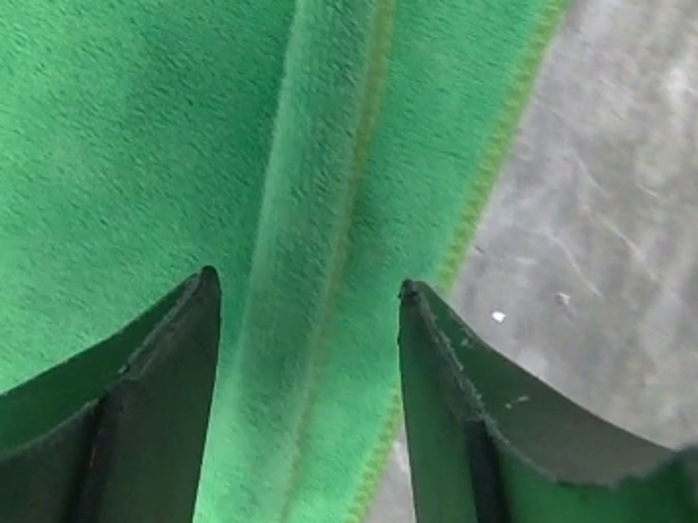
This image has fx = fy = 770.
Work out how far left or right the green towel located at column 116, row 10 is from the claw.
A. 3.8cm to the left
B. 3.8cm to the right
A. 3.8cm to the left
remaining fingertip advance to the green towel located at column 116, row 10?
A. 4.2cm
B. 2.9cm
A. 4.2cm
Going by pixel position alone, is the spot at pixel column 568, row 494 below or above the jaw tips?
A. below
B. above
A. below
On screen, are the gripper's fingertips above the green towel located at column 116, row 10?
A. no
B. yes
A. no
